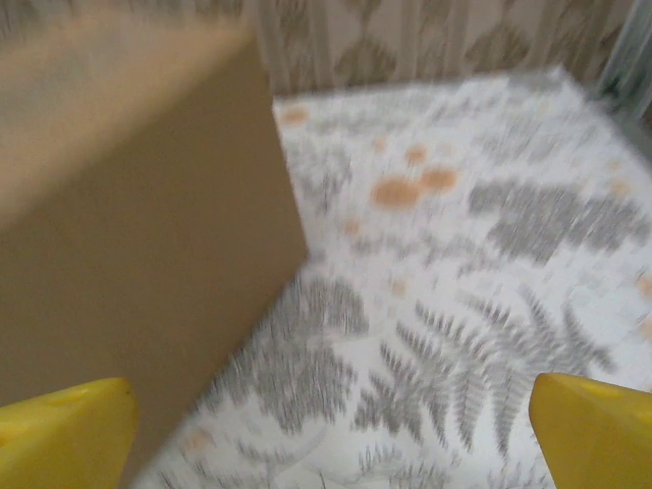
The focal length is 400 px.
Work out which of the point at (x=255, y=215) and the point at (x=276, y=336) is closer to the camera.
=> point at (x=255, y=215)
What's the camera depth reading for the point at (x=196, y=294)? Measure in cm. Number only.
=> 20.0
the depth at the point at (x=259, y=343)? Measure in cm. Number only.
=> 26.4
Give me the direct distance from the point at (x=128, y=223) to the point at (x=255, y=215). Measure in cm. Number only.
=> 7.6
